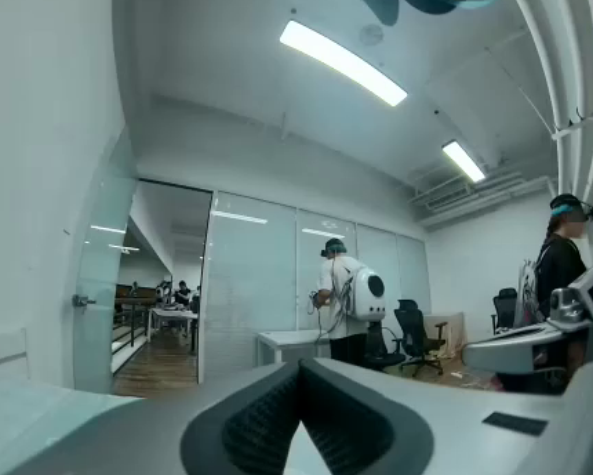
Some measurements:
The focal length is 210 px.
Give me the depth of pixel x=388, y=234. [m] Number only.
3.38
For pixel x=439, y=181 and pixel x=206, y=321, which is farther from the camera?
pixel x=439, y=181
From where the camera stands, is pixel x=323, y=138 or pixel x=364, y=198 closer?
pixel x=323, y=138
Report the depth value at pixel x=116, y=256. [m] Number only.
1.45
What's the range from the camera to pixel x=117, y=268? [m] Number only.
1.50
Any idea how far pixel x=439, y=181 is from pixel x=364, y=198? [m] Number only.
1.58
